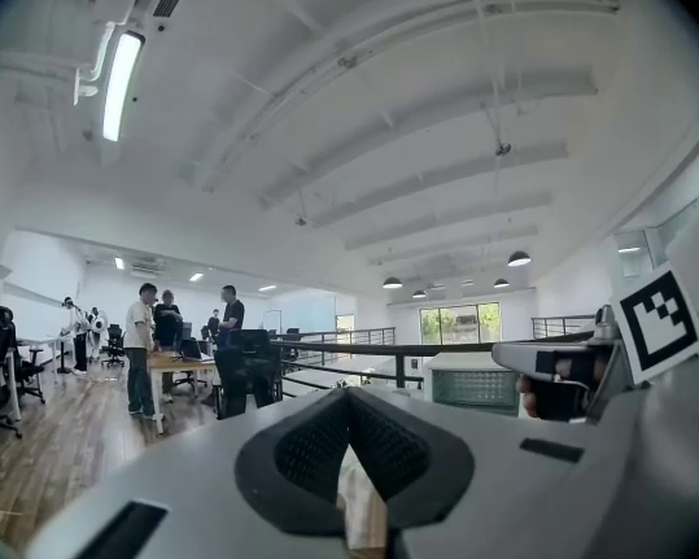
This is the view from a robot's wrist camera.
[request] In this picture, how far from the camera is the spot at pixel 227,385? Roughly is fine.
[reply] It's 4 feet away.
[request] Of the two, the spot at pixel 472,333 and the spot at pixel 371,352, which is closest to the camera?
[reply] The nearer one is the spot at pixel 371,352.
[request] Which is further into the scene, the spot at pixel 295,140 or the spot at pixel 219,231?
[reply] It would be the spot at pixel 219,231.
[request] What's the distance from my viewpoint to the spot at pixel 413,157? Roughly is fine.
[reply] Depth: 9 feet.
